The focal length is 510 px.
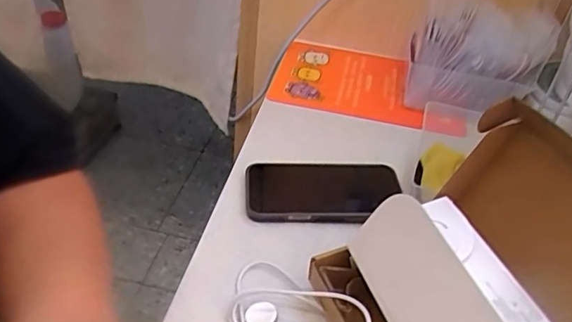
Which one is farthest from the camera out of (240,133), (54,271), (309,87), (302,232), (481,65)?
(240,133)

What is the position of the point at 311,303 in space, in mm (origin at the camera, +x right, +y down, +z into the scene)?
(21, 116, 414)

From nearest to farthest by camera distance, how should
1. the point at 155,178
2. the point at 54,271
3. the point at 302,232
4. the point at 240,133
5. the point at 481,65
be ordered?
the point at 54,271, the point at 302,232, the point at 481,65, the point at 240,133, the point at 155,178

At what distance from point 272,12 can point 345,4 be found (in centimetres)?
9.3

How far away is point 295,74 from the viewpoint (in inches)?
25.58

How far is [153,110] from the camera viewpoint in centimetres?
159.2

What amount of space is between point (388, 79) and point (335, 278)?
1.082 feet

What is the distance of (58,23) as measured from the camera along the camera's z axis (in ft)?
3.782

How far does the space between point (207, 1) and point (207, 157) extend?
29.64 inches

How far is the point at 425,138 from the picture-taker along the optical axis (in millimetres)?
580

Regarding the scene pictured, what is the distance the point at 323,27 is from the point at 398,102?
0.147 m

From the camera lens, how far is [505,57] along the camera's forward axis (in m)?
0.530

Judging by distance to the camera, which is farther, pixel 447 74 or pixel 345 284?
pixel 447 74

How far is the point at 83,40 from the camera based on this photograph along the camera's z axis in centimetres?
89.7

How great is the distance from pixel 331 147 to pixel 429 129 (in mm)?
129

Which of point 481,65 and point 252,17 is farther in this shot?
point 252,17

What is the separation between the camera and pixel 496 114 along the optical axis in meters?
0.358

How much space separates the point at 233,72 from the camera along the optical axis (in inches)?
31.20

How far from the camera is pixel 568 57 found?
1.637 ft

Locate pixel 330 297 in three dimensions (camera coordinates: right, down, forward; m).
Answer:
(0.033, 0.103, 0.382)

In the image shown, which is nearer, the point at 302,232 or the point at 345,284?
the point at 345,284

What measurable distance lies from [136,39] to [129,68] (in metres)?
0.067

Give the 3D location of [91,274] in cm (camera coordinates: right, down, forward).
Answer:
(-9.8, 5.7, 25.6)
